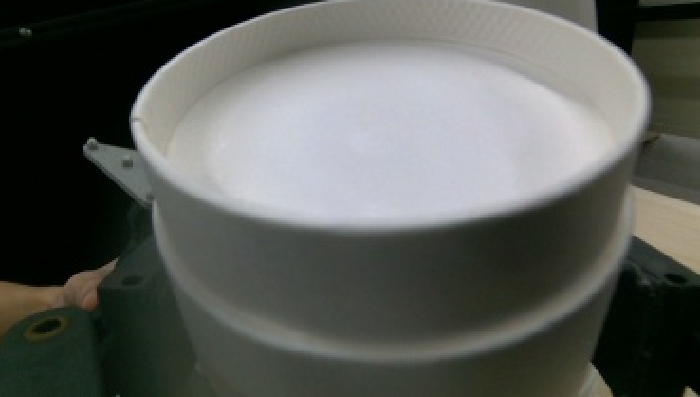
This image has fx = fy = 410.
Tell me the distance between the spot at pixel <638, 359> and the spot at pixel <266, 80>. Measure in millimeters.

90 mm

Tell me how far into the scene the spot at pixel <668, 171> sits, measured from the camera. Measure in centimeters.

181.4 cm

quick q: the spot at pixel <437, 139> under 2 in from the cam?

no

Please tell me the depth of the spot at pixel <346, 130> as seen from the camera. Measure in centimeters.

8.0 cm

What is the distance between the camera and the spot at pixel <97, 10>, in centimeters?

104.9 cm

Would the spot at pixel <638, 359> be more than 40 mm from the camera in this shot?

yes

